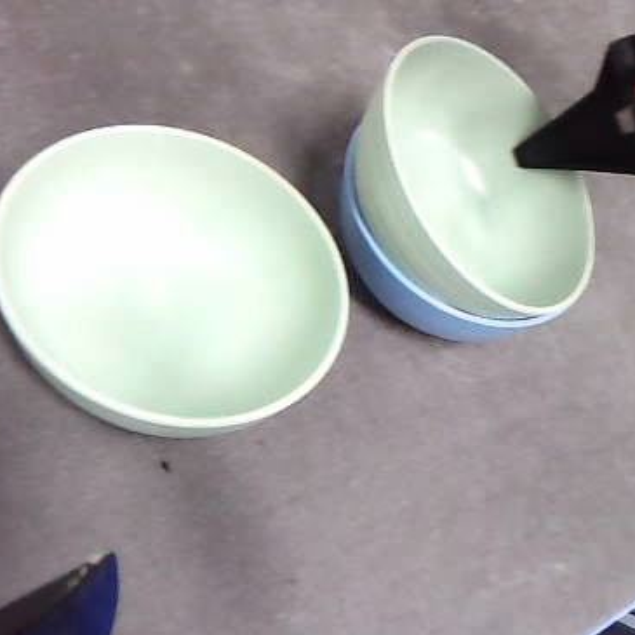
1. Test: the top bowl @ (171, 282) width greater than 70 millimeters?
yes
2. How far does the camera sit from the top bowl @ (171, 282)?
The camera is 14.3 inches from the top bowl @ (171, 282).
